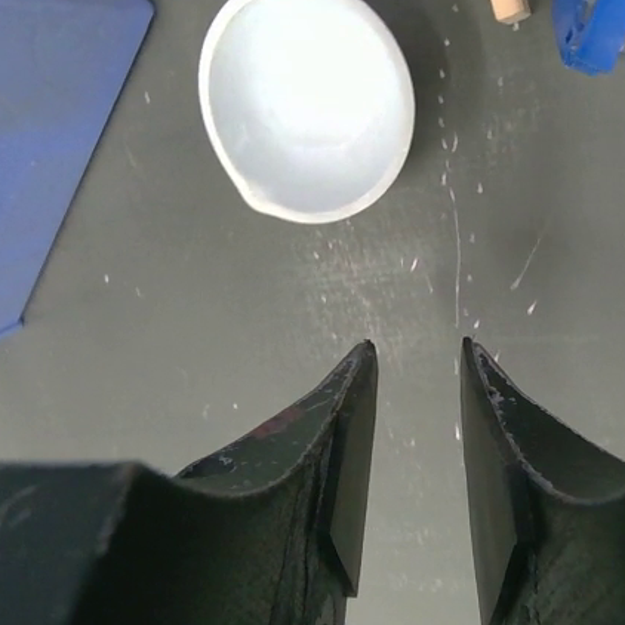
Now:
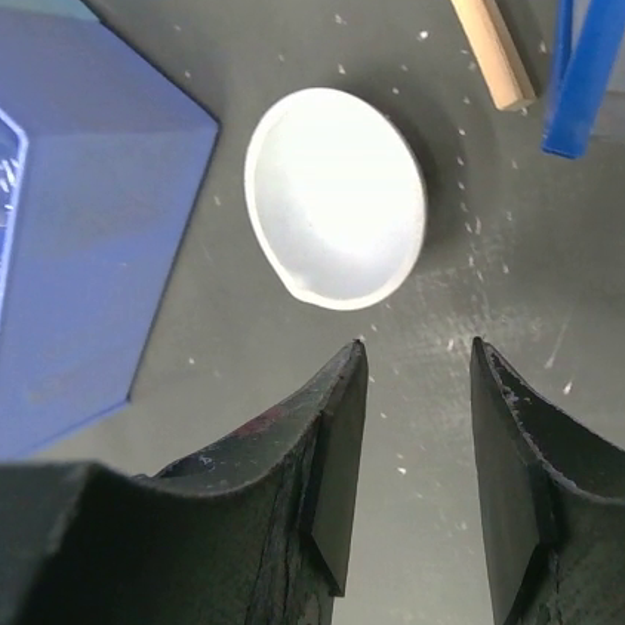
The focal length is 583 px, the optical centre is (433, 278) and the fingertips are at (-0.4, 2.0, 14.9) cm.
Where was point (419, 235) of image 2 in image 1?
[404, 150]
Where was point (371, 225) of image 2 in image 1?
[345, 135]
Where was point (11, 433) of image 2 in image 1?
out of view
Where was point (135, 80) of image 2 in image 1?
out of view
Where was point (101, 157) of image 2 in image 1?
[21, 26]
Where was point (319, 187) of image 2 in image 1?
[287, 88]
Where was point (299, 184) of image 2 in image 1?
[264, 83]
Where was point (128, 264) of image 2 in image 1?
[35, 161]
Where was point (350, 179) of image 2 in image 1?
[325, 82]
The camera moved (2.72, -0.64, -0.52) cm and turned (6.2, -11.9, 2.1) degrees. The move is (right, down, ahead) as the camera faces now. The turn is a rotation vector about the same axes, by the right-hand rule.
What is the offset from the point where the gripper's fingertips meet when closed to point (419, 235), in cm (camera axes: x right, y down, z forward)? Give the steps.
In image 1: (404, 150)
Lens distortion: small
Corrected for the turn = (404, 150) rotated by (-6.2, 11.9, -2.1) degrees = (522, 213)
Shift in x = 522 - 419 = 103 px
Pixels from centre = 522 - 433 = 89 px
Depth = (focal length * move right - pixels from centre * move ahead) / shift = (583 * 2.72 - 89 * (-0.52)) / 103 = (1585.76 - (-46.28)) / 103 = 1632.04 / 103 = 15.8 cm
Right of the camera = (x - centre x) * depth / focal length = (419 - 433) * 15.8 / 583 = -0.4 cm
Down from the camera = (y - centre y) * depth / focal length = (235 - 278) * 15.8 / 583 = -1.2 cm
Offset = (right, down, depth) - fingertips = (-0.4, -1.2, 15.8) - (-0.4, 2.0, 14.9) = (0.0, -3.2, 0.9) cm
Between the fingers? no
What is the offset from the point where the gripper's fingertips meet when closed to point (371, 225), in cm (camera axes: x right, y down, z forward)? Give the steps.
In image 1: (345, 135)
Lens distortion: small
Corrected for the turn = (345, 135) rotated by (-6.2, 11.9, -2.1) degrees = (464, 203)
Shift in x = 464 - 371 = 93 px
Pixels from centre = 464 - 433 = 31 px
Depth = (focal length * move right - pixels from centre * move ahead) / shift = (583 * 2.72 - 31 * (-0.52)) / 93 = (1585.76 - (-16.12)) / 93 = 1601.88 / 93 = 17.2 cm
Right of the camera = (x - centre x) * depth / focal length = (371 - 433) * 17.2 / 583 = -1.8 cm
Down from the camera = (y - centre y) * depth / focal length = (225 - 278) * 17.2 / 583 = -1.6 cm
Offset = (right, down, depth) - fingertips = (-1.8, -1.6, 17.2) - (-0.4, 2.0, 14.9) = (-1.4, -3.6, 2.3) cm
Between the fingers? no
